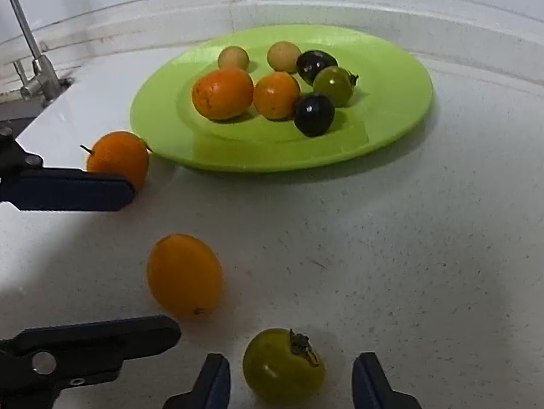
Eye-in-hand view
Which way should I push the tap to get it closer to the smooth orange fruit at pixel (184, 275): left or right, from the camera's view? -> Right.
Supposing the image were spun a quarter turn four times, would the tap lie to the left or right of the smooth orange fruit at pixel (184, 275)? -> Left.
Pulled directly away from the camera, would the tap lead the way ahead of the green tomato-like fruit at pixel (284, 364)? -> Yes.
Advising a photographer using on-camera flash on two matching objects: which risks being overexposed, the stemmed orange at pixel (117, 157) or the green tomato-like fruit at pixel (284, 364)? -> The green tomato-like fruit.
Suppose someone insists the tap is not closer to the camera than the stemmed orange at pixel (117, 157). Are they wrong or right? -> Right.
